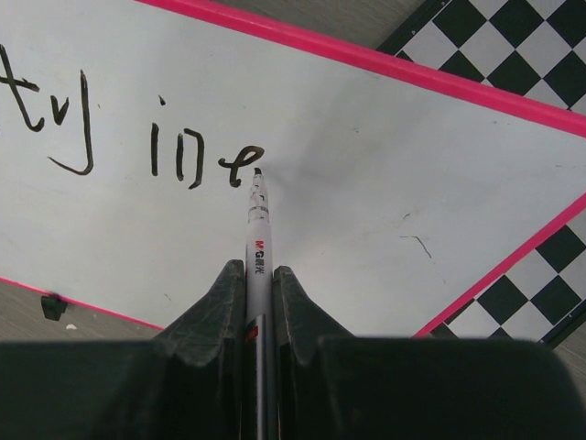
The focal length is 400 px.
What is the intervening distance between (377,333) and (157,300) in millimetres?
178

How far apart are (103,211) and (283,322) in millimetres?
188

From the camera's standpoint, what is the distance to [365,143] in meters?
0.17

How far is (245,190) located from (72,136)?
9.2cm

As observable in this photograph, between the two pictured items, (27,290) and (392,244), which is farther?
(27,290)

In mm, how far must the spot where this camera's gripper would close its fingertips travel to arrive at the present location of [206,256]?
117

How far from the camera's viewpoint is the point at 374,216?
203mm

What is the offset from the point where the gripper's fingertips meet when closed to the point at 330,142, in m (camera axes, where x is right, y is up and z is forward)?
(0.028, 0.053, 0.023)

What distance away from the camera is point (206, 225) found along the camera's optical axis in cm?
23.0

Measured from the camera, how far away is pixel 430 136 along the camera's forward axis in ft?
0.54

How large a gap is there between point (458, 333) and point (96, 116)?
35.6 centimetres

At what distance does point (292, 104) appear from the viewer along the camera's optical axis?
0.528 feet

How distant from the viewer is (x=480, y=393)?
0.107 feet

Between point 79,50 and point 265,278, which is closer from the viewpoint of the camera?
point 265,278

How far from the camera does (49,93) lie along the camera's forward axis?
0.576 feet

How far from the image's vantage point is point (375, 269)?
0.23 m

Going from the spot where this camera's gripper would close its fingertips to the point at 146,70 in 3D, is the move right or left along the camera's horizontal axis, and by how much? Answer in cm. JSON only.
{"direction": "left", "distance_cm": 4.8}

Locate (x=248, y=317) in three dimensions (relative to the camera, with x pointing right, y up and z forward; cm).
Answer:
(-1.2, -2.7, 10.9)

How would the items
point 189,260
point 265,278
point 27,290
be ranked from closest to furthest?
point 265,278 → point 189,260 → point 27,290

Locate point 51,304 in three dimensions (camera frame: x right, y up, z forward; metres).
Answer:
(-0.225, -0.079, 0.353)

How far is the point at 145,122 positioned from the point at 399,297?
0.589 feet

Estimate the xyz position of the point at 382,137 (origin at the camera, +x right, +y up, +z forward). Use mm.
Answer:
(37, 34, 166)

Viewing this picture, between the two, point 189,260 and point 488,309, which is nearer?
point 189,260

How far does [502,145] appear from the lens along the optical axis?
161 millimetres

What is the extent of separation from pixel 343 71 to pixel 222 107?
0.175 ft

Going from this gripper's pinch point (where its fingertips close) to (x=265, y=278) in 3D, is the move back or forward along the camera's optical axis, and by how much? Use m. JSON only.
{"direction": "back", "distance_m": 0.028}

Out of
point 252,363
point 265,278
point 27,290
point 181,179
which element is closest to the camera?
point 252,363
